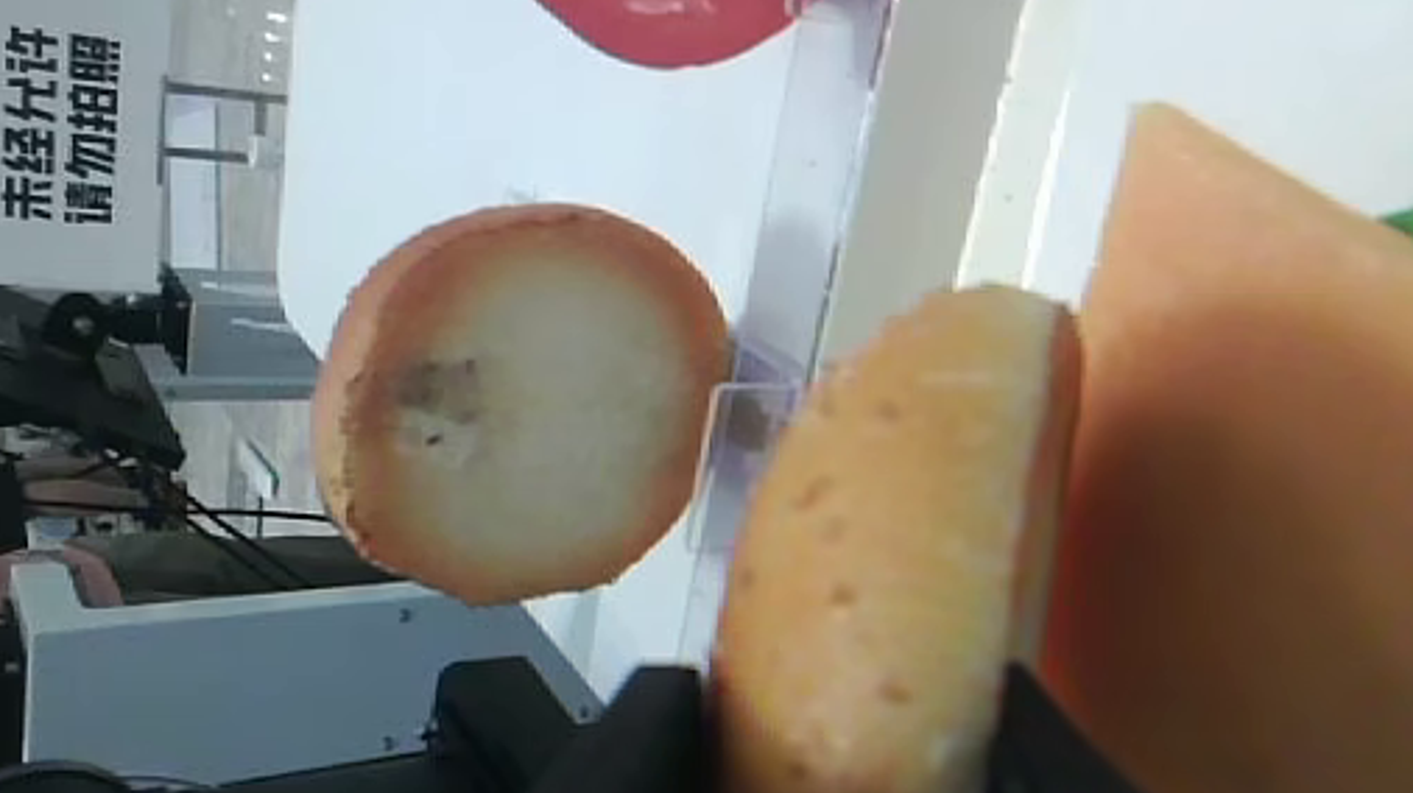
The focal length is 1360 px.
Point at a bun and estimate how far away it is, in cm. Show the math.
Pixel: (523, 369)
Edge pixels: (458, 596), (573, 207)
Size in pixels = sqrt((573 - 458)^2 + (596 - 207)^2) = 406 px
Actual size: about 8.9 cm
Distance = focal length * actual size / size in pixels = 1360 * 8.9 / 406 = 29.8 cm
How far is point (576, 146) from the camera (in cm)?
40.9
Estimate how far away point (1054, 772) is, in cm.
9.6
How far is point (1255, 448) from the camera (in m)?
0.153
